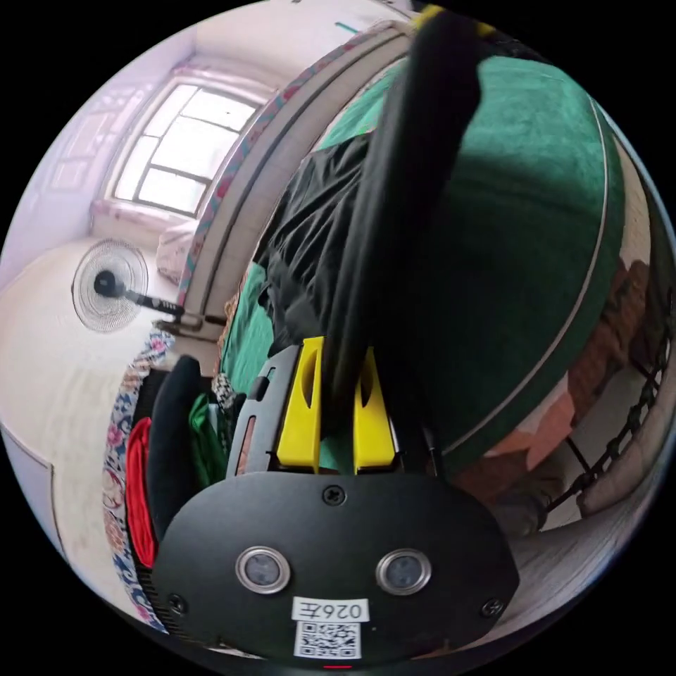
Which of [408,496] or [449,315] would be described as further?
[449,315]

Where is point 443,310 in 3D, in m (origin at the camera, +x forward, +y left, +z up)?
(0.169, -0.096, 0.032)

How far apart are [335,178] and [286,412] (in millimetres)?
389

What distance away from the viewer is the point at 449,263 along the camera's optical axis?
16.5 centimetres

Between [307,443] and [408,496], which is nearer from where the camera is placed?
[408,496]

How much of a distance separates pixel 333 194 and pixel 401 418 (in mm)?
360

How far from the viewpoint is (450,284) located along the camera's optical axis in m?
0.165

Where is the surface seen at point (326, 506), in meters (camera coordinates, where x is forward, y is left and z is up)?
(0.043, 0.004, -0.044)

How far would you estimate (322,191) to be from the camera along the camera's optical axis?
306 millimetres

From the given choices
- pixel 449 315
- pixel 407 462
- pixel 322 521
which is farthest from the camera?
pixel 449 315

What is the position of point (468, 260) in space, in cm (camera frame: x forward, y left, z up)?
(15.3, -11.9, 7.9)

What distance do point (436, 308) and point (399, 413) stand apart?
0.436 ft

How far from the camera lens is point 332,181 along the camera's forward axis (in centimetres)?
29.3

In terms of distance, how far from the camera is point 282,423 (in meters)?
0.074

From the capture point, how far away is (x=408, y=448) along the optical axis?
0.065 metres

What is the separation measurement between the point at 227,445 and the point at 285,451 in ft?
1.571

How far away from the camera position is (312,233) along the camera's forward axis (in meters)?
0.311

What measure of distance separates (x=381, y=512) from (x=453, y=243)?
0.210 m

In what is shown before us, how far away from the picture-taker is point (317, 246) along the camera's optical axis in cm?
29.0

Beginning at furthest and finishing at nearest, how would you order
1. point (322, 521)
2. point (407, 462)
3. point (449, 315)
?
1. point (449, 315)
2. point (407, 462)
3. point (322, 521)

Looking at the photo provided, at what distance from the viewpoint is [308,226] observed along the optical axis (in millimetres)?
326

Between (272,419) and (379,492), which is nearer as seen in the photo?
(379,492)
